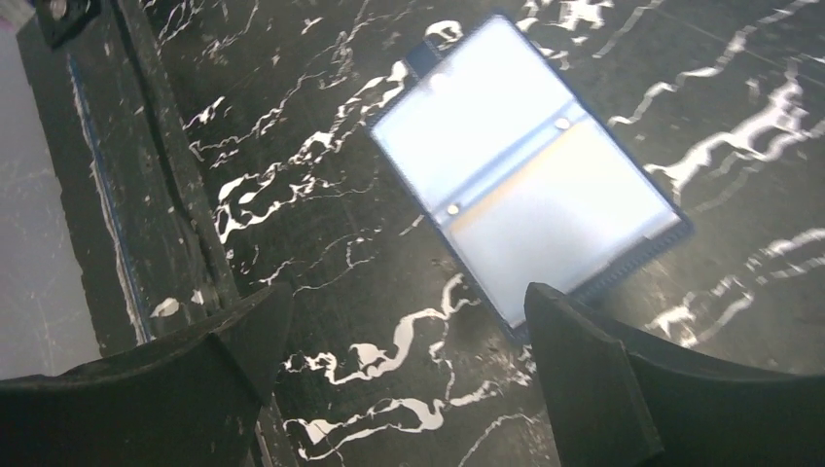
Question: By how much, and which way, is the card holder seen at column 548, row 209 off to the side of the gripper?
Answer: right: 0.070 m

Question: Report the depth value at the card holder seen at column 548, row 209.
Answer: 0.211 m

